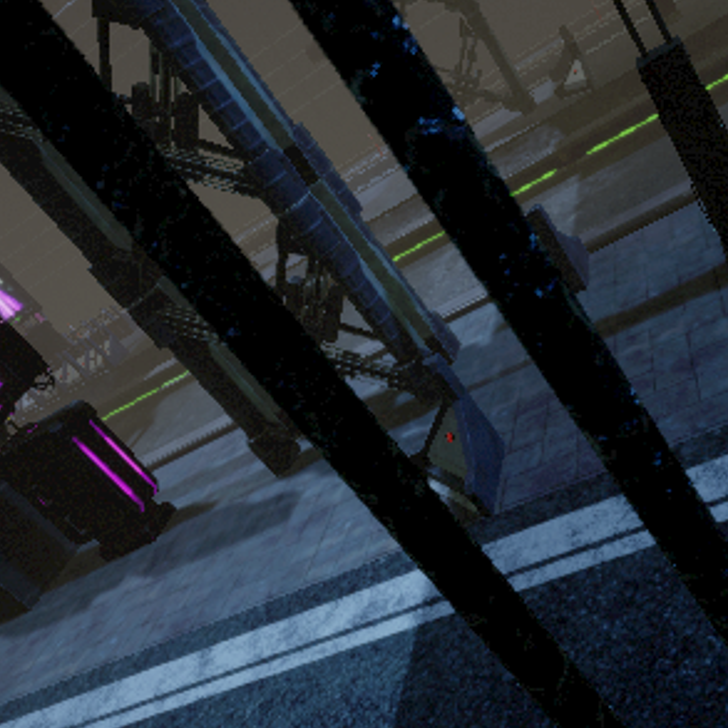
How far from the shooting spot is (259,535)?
34.4 ft

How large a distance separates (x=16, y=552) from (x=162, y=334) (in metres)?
5.39

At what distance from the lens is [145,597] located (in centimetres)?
1121

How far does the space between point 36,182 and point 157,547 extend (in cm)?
538

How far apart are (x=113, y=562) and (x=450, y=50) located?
1086 inches

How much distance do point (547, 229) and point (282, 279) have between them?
133 inches

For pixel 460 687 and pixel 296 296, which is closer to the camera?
pixel 460 687

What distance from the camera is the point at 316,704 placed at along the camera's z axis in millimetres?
7033

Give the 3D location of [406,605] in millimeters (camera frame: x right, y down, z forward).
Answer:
(441, 2167, 7305)

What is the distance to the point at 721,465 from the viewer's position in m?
5.97

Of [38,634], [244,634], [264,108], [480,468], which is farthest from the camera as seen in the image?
[38,634]

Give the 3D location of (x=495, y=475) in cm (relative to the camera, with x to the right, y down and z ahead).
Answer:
(137, 111, 789)

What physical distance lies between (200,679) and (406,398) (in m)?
4.26

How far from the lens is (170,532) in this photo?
1257cm

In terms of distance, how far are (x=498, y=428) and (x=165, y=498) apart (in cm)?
718

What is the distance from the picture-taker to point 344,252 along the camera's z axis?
966cm

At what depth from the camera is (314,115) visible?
36.9 m

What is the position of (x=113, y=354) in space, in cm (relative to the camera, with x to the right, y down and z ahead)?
(-804, -40, 2859)

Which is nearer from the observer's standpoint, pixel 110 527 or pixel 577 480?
pixel 577 480

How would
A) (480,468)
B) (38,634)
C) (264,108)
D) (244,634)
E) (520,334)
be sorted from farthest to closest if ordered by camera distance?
(38,634)
(264,108)
(244,634)
(480,468)
(520,334)

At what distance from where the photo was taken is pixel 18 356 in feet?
38.7

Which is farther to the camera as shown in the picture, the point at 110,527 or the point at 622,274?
the point at 110,527

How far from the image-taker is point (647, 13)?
23.3 meters
